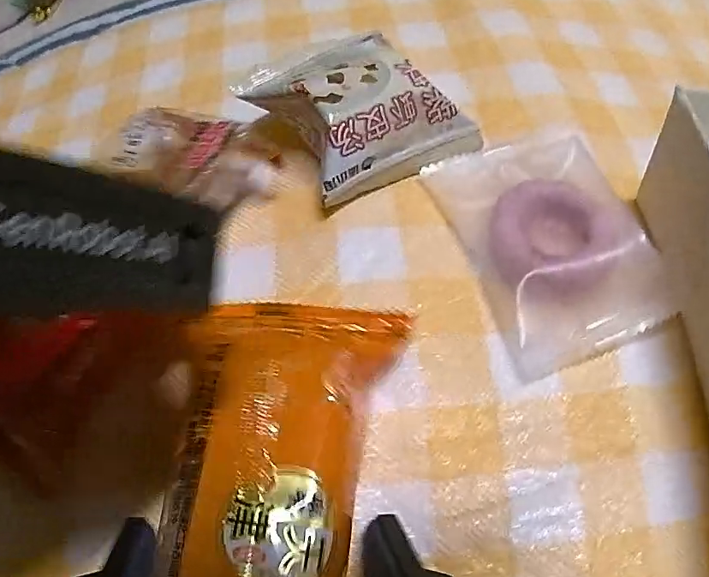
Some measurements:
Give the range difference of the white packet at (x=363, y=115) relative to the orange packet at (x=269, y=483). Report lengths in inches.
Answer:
2.5 inches.
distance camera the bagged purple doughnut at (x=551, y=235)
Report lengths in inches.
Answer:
5.9 inches.
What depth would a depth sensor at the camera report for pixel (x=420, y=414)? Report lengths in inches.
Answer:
5.1 inches.
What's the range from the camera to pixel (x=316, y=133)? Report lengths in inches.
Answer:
6.2 inches.
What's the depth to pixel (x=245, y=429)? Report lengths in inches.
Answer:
3.9 inches.
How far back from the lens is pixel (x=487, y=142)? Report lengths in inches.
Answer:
6.9 inches.
